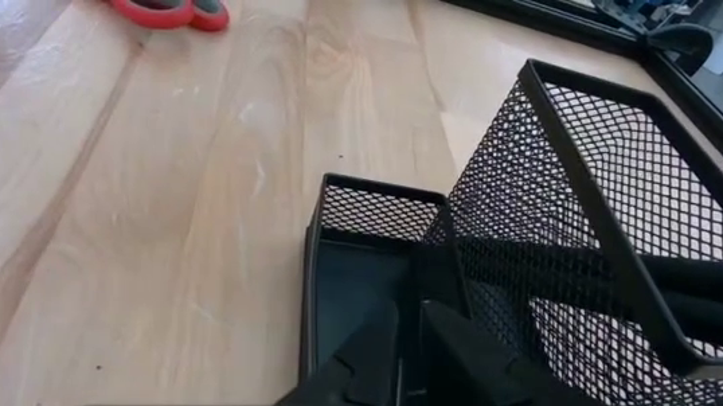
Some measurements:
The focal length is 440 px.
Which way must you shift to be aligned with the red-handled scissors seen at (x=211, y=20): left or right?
left
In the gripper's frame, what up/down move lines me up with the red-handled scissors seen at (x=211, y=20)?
9.2 cm up
